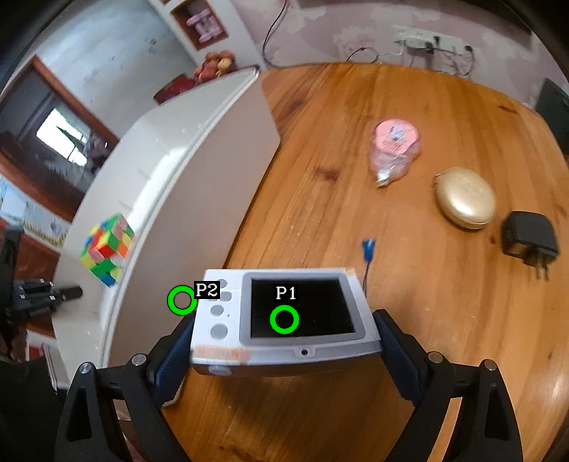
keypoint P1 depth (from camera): 0.098 meters
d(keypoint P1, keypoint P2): 0.084 meters
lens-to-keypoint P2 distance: 0.139 meters
